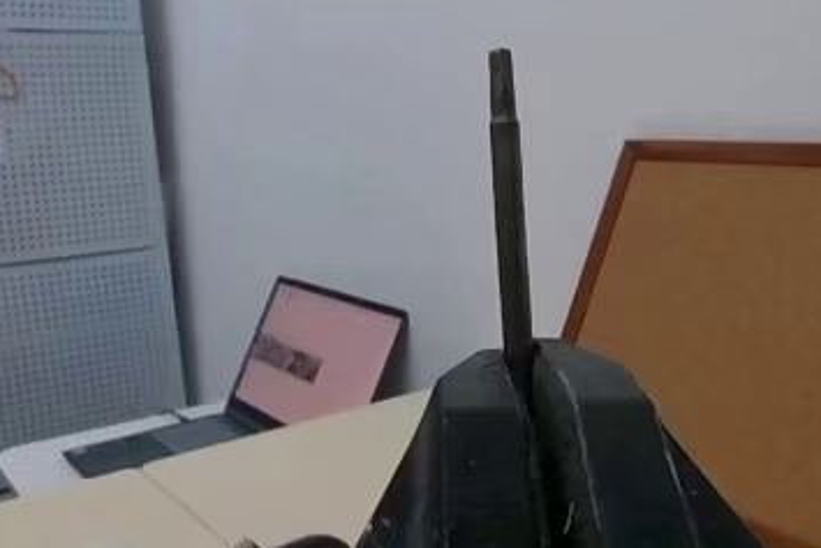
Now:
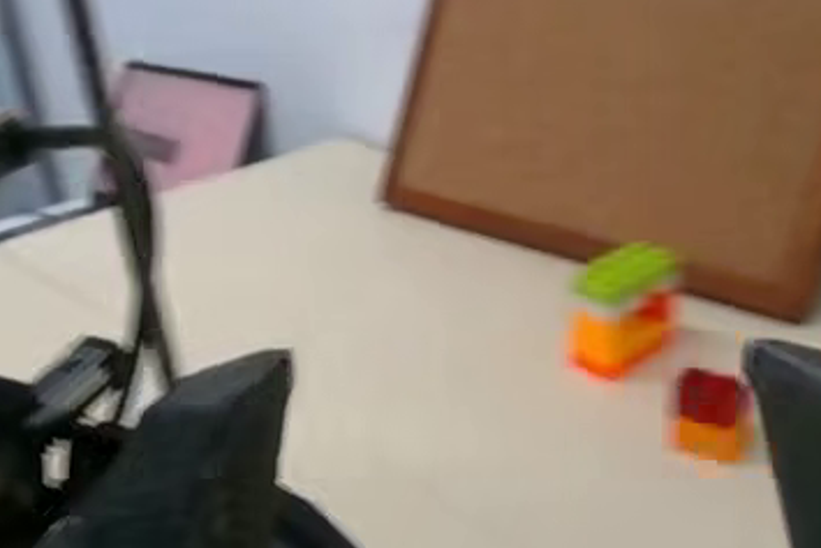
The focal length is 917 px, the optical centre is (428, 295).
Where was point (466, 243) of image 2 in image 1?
hidden
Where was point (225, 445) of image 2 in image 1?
on the gripper
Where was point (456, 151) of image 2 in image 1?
hidden
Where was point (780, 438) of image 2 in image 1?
on the gripper
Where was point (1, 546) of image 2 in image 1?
out of view
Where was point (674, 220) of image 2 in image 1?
out of view
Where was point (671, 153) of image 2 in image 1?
out of view
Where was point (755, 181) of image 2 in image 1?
out of view
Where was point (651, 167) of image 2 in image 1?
out of view
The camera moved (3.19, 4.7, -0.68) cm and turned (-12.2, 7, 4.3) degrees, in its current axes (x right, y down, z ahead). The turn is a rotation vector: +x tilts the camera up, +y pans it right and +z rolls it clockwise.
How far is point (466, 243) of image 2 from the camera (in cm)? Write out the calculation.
Match in image 1: hidden, so can't triangulate
Depth by eye ~ 70.3 cm
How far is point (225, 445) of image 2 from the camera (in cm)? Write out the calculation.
Match in image 1: it moves with the camera, so can't triangulate
Depth by eye ~ 7.8 cm
